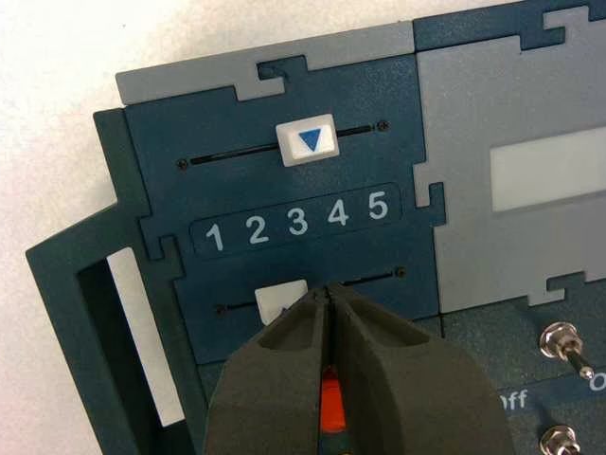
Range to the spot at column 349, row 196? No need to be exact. The camera is 6 inches from the spot at column 349, row 196.
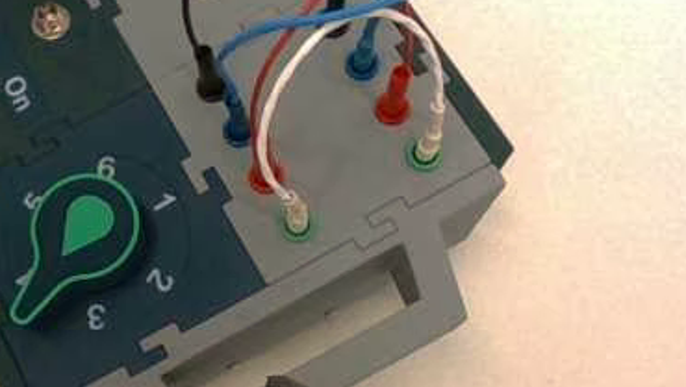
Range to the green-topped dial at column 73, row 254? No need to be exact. The camera is 11 inches from the green-topped dial at column 73, row 254.
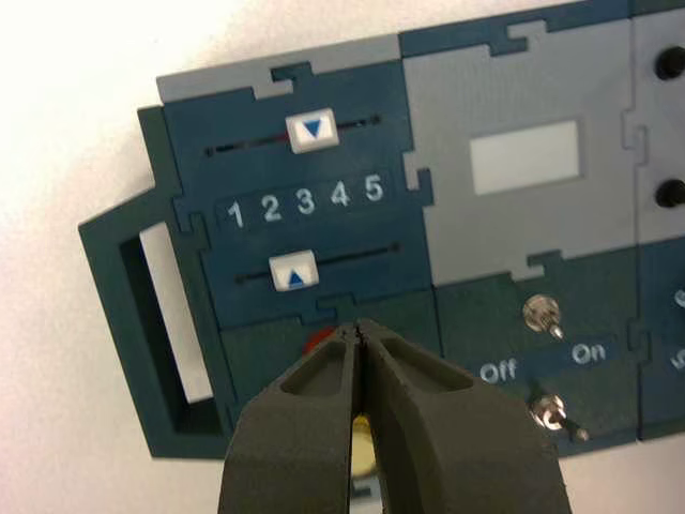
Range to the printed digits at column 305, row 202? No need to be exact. The camera is 8 inches from the printed digits at column 305, row 202.
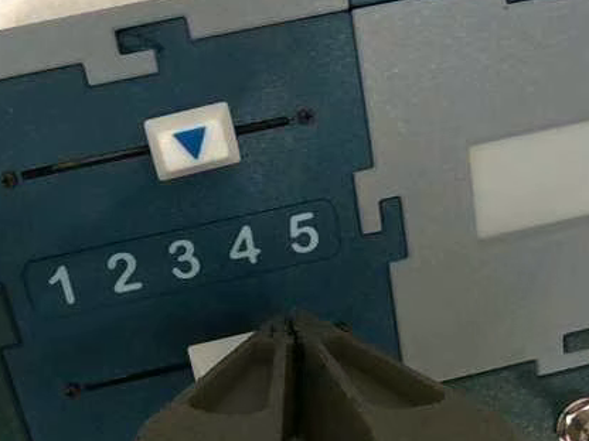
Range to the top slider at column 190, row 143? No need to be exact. The camera is 5 inches from the top slider at column 190, row 143.
